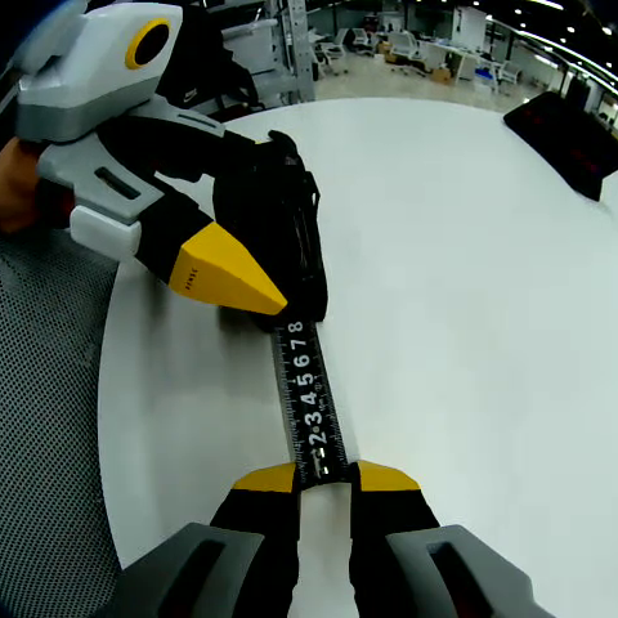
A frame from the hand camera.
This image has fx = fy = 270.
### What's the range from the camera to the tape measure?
The camera depth at the tape measure is 0.112 metres.

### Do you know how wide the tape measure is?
The width of the tape measure is 0.023 metres.

